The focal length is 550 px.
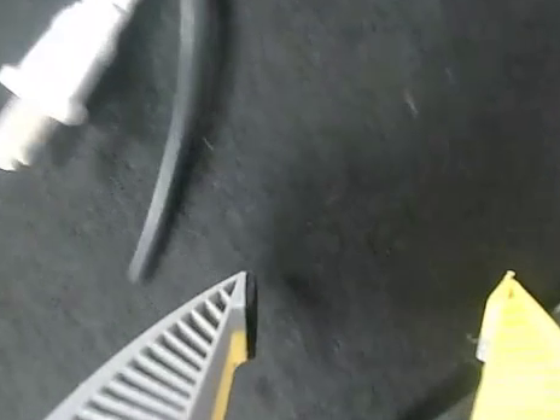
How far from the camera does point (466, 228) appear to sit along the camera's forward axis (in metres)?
0.121

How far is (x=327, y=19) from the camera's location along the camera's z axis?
0.120 meters

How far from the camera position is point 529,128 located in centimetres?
11.5

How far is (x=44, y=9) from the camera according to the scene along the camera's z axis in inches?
5.27

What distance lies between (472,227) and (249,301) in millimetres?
51

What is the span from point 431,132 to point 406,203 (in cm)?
1.6

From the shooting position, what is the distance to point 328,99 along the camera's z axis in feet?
0.403

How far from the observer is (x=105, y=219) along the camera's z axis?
13.8cm

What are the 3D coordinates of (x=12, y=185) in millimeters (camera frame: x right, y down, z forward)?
(-69, -6, 142)

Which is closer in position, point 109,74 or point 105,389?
point 105,389

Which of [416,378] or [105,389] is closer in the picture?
[105,389]

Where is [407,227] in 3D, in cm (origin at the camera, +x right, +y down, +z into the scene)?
(2.9, 0.4, 12.3)

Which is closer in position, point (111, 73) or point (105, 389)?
point (105, 389)

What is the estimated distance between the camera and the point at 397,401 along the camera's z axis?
5.10 inches

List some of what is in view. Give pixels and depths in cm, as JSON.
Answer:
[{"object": "small white connector", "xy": [62, 58], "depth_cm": 11.9}]

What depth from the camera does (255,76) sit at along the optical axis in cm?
12.5

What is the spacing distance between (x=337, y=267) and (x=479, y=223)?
33 mm

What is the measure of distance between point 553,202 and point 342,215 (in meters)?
0.045
